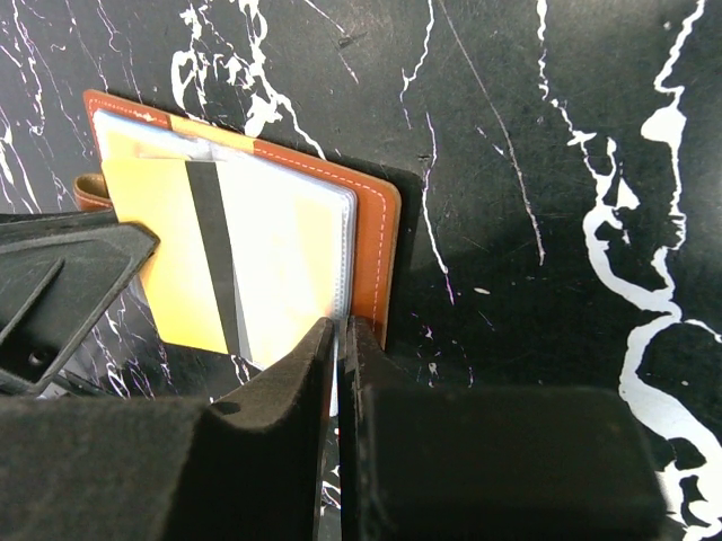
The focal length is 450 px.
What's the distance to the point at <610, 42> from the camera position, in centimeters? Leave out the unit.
8.5
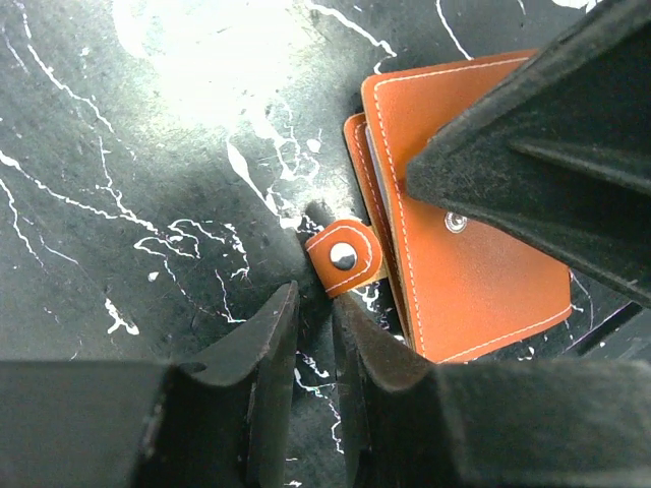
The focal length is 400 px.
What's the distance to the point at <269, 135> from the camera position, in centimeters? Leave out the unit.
13.7
